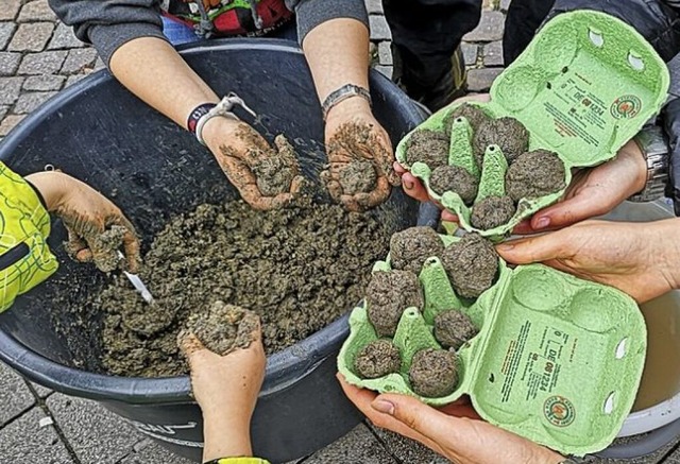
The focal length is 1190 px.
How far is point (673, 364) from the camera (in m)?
0.996
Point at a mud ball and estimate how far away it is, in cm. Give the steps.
Location: (391, 298)
Edges: (375, 330), (407, 271)
Span in pixels = sqrt((407 - 375)^2 + (330 - 271)^2) = 67 px
Real span: about 4.9 cm
Depth = focal length * real span / span in pixels = 1190 * 4.9 / 67 = 87.0 cm
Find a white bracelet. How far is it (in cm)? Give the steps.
Location: (221, 112)
Edges: (196, 131), (242, 100)
Span in pixels = sqrt((242 - 196)^2 + (131 - 100)^2) = 55 px
Real span: about 4.7 cm
Depth = focal length * real span / span in pixels = 1190 * 4.7 / 55 = 101.7 cm
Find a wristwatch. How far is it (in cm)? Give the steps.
Location: (655, 162)
Edges: (650, 201), (655, 125)
Span in pixels = sqrt((655 - 650)^2 + (201 - 125)^2) = 76 px
Real span: about 6.1 cm
Depth = focal length * real span / span in pixels = 1190 * 6.1 / 76 = 95.5 cm
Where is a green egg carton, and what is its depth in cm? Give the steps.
Location: (527, 354)
Edges: (351, 324), (640, 373)
Span in pixels = sqrt((640 - 351)^2 + (373 - 324)^2) = 293 px
Real span: about 21.7 cm
Depth = focal length * real span / span in pixels = 1190 * 21.7 / 293 = 88.1 cm
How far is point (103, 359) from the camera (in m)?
1.077
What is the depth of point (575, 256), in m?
0.899
